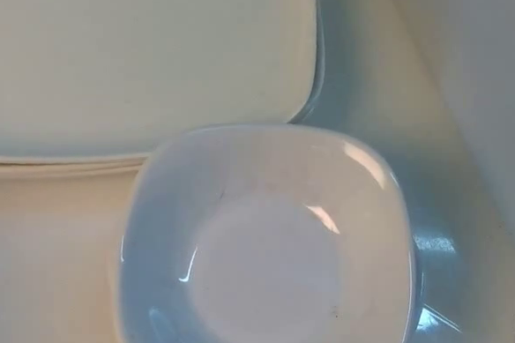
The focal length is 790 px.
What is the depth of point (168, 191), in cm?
36.3
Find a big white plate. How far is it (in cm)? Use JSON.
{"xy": [89, 22], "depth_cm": 44.7}
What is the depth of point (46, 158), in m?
0.398
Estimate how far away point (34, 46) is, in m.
0.438
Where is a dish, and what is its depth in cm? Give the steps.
Position in the image: (265, 284)
Edge pixels: (118, 264), (414, 264)
Size in pixels = 414 - 118 = 296 px
Physical size ~ 12.7 cm
Depth = focal length * physical size / size in pixels = 790 * 12.7 / 296 = 33.9 cm
